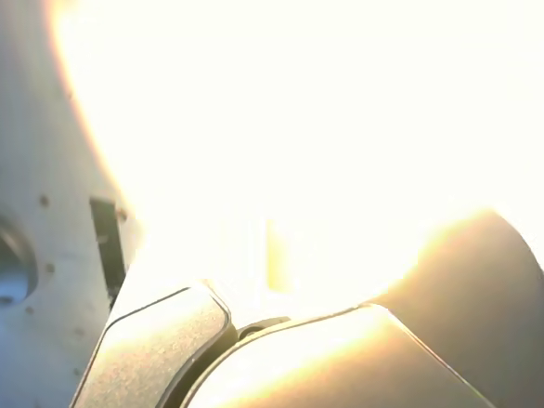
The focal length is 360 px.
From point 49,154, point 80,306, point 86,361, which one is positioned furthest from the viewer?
point 86,361

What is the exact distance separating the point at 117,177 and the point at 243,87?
0.122 metres

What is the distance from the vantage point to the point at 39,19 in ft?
0.662

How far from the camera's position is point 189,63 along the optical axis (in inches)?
7.58

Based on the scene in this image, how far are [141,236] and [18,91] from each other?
0.121 meters

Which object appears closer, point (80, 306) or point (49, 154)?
point (49, 154)

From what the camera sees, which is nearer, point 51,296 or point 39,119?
point 39,119

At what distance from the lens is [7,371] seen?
39.1 centimetres

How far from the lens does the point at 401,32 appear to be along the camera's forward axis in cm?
15.1

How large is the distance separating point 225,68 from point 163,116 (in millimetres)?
61

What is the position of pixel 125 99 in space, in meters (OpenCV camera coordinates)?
(-0.086, -0.061, 0.212)

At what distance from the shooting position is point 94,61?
8.08 inches

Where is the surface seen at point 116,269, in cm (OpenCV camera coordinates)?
(-12.1, 5.1, 27.9)

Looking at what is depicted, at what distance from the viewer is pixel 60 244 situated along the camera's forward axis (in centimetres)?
28.1

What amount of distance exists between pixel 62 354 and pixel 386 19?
1.294 feet

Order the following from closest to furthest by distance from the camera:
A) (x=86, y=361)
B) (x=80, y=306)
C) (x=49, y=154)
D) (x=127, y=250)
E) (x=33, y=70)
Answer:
1. (x=33, y=70)
2. (x=49, y=154)
3. (x=127, y=250)
4. (x=80, y=306)
5. (x=86, y=361)

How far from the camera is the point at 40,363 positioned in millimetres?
369

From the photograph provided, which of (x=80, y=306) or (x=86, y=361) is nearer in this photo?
(x=80, y=306)

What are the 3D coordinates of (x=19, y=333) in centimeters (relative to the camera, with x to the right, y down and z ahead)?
(-25.1, 12.8, 35.1)

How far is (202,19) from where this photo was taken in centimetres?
18.1

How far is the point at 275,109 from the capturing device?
167mm

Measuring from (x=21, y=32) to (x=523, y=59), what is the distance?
263 millimetres
